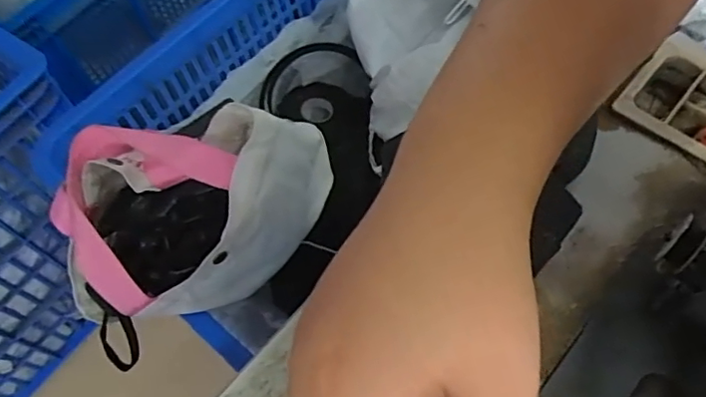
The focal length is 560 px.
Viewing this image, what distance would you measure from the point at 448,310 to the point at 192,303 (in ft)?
1.006

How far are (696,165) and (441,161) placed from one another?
0.202 m

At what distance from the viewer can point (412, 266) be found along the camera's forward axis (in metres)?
0.182

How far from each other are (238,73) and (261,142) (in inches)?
11.60

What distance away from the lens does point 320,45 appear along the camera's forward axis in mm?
663

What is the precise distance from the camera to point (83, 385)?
2.659 feet

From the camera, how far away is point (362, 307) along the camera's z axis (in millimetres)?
178

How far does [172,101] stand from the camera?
24.59 inches

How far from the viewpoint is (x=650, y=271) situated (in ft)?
0.962

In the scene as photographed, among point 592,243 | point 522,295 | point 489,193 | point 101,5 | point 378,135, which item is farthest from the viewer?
point 101,5

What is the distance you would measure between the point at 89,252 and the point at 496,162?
308 millimetres

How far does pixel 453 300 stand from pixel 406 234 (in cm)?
3.1

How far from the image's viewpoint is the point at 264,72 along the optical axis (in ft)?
2.217

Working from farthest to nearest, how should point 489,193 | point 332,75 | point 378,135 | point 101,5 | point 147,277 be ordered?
1. point 101,5
2. point 332,75
3. point 378,135
4. point 147,277
5. point 489,193

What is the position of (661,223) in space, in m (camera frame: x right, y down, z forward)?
(0.168, 0.014, 0.307)

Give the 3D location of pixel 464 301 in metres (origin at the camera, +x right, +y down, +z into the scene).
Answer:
(0.033, 0.031, 0.168)

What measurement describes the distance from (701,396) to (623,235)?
0.085 metres

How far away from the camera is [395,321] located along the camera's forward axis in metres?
0.169

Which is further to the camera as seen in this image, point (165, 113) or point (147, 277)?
point (165, 113)

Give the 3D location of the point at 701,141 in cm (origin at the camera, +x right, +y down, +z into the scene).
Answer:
(20.6, -3.4, 33.3)

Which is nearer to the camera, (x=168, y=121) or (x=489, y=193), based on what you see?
(x=489, y=193)

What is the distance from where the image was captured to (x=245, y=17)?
0.645 meters

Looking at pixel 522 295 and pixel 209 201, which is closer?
pixel 522 295
